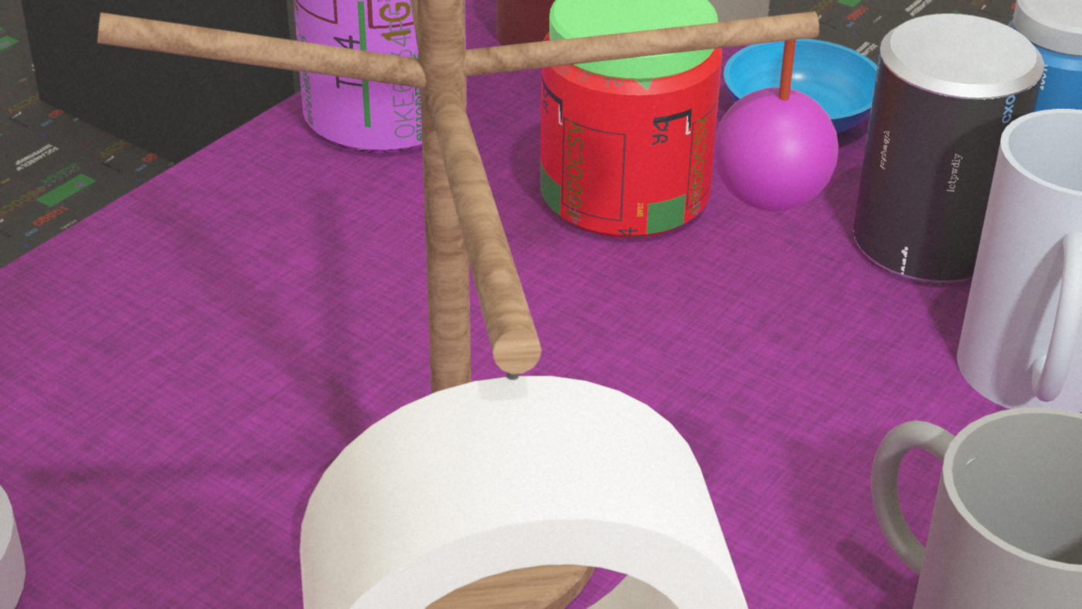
Is the separation between the ball near <775, 150> and the camera under 36 centimetres?
Nope.

what depth is the mug near <1005, 495> at
Reply in plain English.
Roughly 63.0 centimetres from the viewpoint.

Please tell me the depth of the can near <939, 141> as seen from the camera. Reply in plain English.
Looks like 77.9 centimetres.

